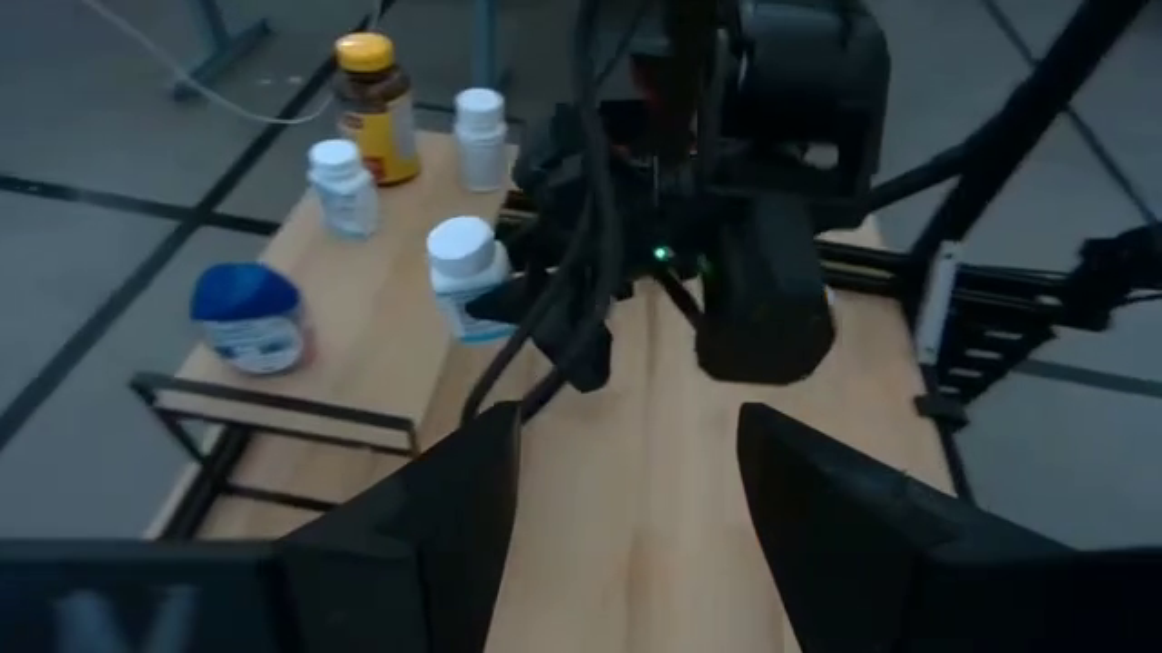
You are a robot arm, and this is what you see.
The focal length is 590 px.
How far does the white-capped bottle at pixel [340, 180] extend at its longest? 9.2 cm
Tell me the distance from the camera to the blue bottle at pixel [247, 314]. 40.1 cm
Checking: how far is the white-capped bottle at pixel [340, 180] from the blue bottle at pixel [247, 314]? 16.4 cm
